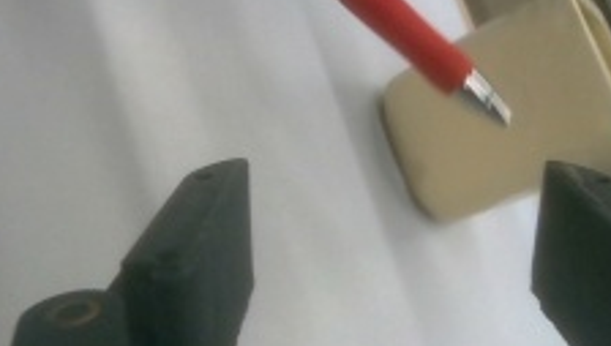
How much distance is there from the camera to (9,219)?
148 millimetres

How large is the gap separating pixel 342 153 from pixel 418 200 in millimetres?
57

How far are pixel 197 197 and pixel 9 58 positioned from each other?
0.352 ft

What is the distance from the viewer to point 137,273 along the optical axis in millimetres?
68

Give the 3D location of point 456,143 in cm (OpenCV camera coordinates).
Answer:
(7.4, -1.4, 28.3)

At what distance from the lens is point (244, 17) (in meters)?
0.25

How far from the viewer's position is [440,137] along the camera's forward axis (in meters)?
0.29

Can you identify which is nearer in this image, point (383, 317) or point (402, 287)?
point (383, 317)

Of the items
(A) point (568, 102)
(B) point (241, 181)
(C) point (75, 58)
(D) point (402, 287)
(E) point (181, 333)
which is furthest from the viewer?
(D) point (402, 287)

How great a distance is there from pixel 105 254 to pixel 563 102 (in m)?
0.20

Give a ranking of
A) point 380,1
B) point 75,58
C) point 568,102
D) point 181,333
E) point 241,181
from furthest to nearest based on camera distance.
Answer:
point 568,102, point 75,58, point 380,1, point 241,181, point 181,333

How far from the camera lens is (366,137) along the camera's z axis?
0.971ft

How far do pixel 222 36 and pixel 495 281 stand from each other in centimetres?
22.0

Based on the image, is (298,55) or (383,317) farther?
(298,55)

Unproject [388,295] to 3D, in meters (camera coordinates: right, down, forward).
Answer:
(0.037, 0.054, 0.259)

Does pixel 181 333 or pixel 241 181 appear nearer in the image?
pixel 181 333

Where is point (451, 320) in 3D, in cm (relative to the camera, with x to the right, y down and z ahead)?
(7.3, 7.4, 29.3)

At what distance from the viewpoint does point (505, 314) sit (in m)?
0.35

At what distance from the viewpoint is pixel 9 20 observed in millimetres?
168

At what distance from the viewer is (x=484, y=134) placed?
0.27 m

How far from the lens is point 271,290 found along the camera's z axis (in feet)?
0.68

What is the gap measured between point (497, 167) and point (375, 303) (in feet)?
0.28
